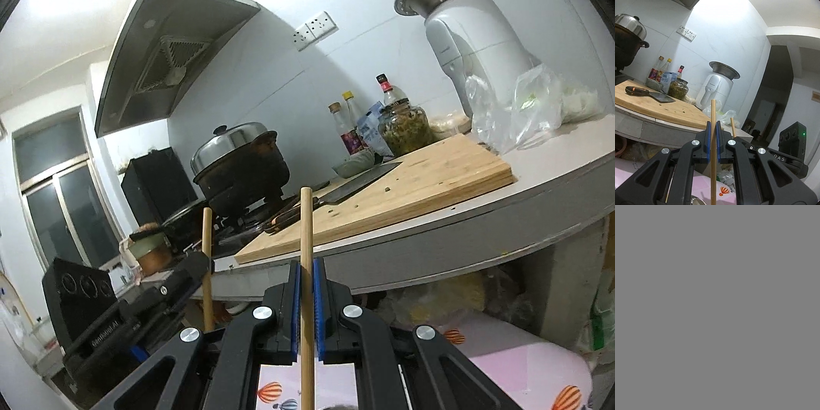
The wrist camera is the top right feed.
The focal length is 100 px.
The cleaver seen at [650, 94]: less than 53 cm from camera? yes
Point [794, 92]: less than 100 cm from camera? no
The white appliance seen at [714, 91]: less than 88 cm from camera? yes
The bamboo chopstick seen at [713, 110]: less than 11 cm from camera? no
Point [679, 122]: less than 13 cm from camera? no
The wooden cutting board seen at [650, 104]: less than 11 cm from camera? no
